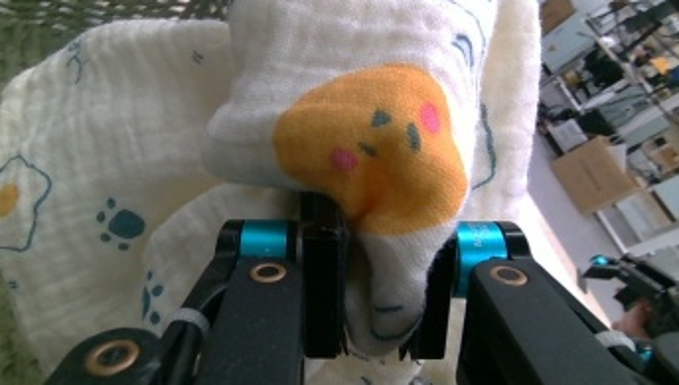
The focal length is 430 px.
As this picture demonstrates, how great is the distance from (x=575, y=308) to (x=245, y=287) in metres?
0.053

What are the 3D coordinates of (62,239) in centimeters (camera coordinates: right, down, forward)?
(-8.1, 1.4, 12.1)

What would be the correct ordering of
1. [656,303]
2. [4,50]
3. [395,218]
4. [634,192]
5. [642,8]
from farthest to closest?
[642,8] → [634,192] → [656,303] → [4,50] → [395,218]

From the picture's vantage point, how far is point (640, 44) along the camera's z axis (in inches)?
137.89

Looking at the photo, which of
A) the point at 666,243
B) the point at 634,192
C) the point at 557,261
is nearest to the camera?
the point at 557,261

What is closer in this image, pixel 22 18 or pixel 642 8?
pixel 22 18

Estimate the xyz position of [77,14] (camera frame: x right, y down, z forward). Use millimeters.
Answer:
(-177, -120, 278)

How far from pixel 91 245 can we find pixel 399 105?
0.102 m

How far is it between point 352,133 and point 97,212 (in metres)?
0.090

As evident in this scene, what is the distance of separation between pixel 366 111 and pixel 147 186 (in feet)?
0.261

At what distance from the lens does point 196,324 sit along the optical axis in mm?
65

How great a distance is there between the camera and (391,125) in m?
0.075

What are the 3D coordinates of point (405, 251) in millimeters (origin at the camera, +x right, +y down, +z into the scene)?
(12, 11, 80)

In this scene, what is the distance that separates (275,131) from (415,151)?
0.088 ft

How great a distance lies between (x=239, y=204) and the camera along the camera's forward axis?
0.100 meters

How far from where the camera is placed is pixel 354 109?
78 millimetres

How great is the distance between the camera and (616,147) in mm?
2961

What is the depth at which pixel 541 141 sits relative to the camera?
130.07 inches

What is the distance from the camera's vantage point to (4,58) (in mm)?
245

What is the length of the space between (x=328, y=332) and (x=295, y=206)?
0.090 feet

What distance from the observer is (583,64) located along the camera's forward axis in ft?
12.630

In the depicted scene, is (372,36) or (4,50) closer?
(372,36)

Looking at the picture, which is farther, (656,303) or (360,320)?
(656,303)
